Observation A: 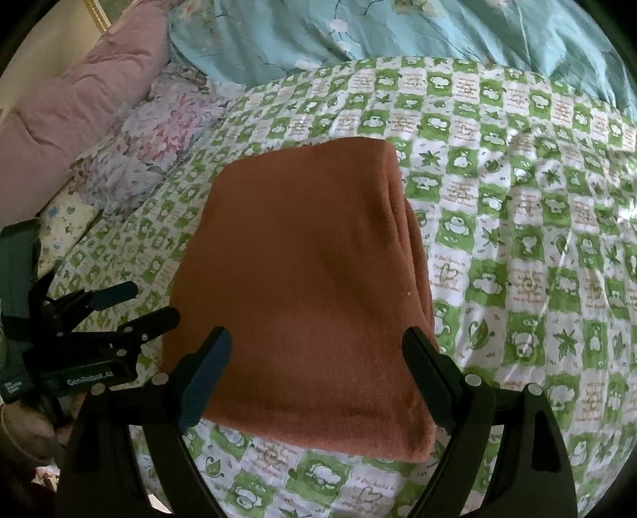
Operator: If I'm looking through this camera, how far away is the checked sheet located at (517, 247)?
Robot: 0.169 m
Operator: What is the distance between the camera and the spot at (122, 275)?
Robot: 0.320 m
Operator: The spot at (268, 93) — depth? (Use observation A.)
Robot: 0.402 m
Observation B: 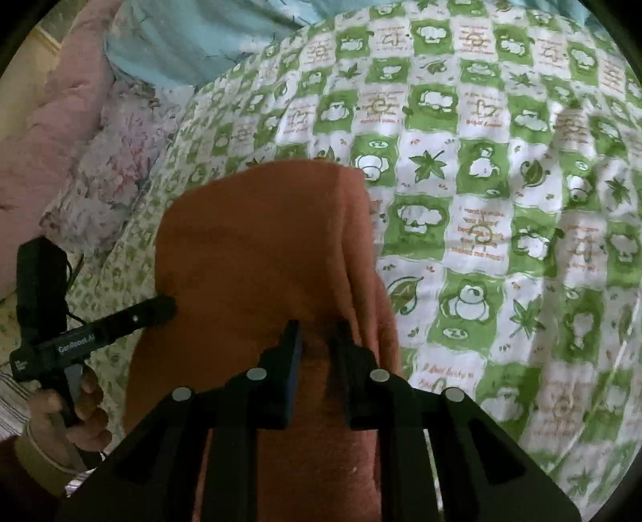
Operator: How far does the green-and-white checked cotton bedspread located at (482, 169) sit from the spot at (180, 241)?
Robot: 0.243 m
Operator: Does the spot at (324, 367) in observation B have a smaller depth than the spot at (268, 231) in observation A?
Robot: yes
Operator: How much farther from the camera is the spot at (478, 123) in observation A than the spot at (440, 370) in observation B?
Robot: 0.110 m
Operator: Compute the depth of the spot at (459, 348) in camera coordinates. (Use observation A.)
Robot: 0.154 m
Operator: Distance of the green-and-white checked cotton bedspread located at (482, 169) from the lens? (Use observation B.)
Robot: 0.128 m
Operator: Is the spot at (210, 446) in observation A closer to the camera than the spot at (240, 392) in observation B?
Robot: no
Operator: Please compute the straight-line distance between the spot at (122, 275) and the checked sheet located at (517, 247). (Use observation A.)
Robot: 0.538 m
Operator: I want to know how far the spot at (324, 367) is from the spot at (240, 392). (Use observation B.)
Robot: 0.052 m
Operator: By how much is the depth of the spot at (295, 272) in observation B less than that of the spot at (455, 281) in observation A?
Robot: 0.051 m
